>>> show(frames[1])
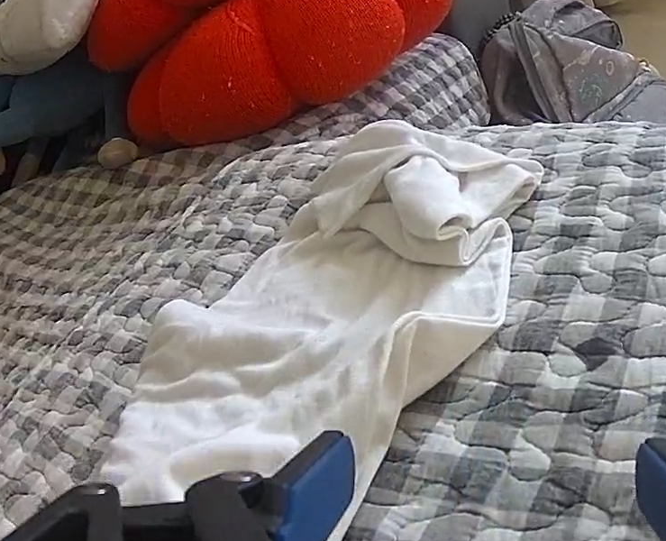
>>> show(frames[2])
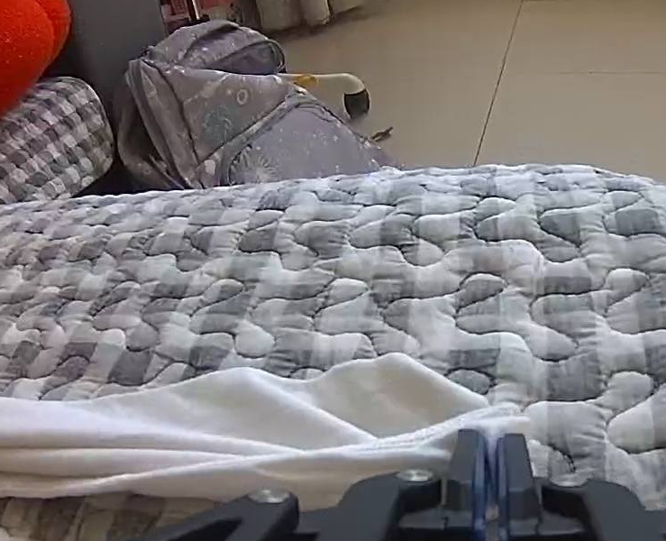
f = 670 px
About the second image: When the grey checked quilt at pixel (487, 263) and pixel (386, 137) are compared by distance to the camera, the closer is the grey checked quilt at pixel (487, 263).
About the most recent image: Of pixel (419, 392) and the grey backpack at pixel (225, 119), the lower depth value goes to pixel (419, 392).
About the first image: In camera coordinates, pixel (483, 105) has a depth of 74.4 cm.
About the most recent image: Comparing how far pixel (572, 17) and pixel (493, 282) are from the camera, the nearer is pixel (493, 282).
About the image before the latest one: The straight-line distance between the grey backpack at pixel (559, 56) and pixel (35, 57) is 58.6 cm.
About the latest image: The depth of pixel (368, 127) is 131.8 cm.
